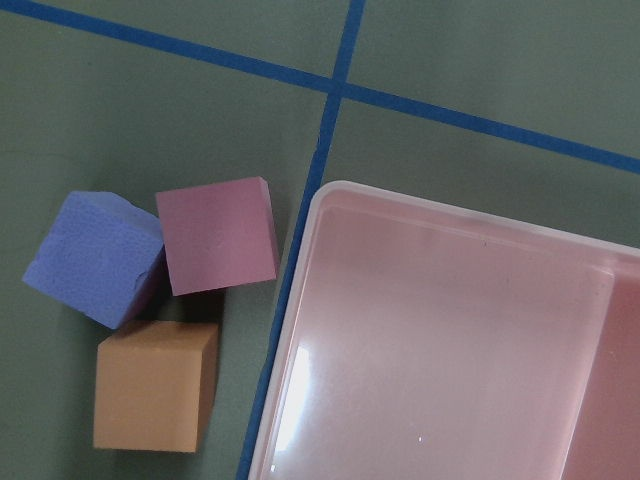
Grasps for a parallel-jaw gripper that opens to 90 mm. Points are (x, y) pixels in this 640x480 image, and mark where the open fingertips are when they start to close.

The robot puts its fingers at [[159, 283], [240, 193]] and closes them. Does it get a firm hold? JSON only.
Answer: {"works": false, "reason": "too_narrow"}

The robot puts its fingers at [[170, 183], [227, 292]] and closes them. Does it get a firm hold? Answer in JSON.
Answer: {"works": true}

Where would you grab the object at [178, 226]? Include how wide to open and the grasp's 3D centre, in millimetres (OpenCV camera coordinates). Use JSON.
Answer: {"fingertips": [[143, 183], [171, 315]], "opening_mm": 85, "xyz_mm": [-102, 7, 290]}

